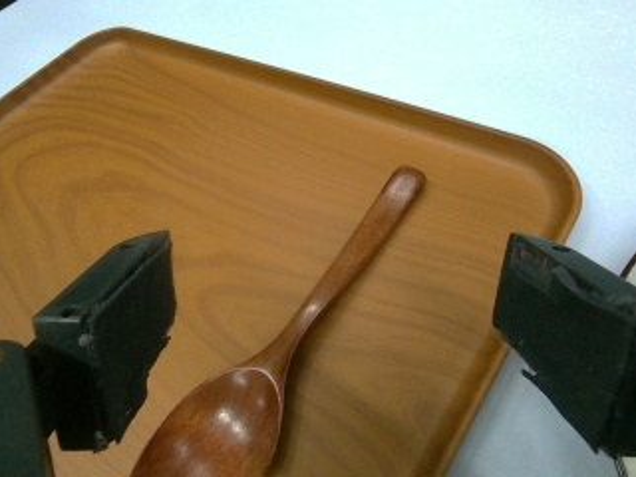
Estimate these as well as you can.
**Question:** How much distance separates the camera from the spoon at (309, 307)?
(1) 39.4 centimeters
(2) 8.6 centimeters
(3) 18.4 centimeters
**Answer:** (3)

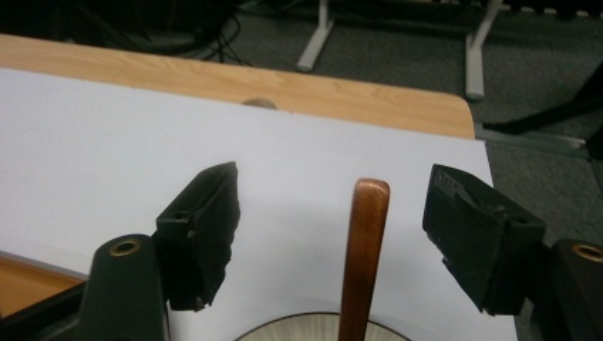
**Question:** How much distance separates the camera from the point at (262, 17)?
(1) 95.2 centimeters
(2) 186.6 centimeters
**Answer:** (2)

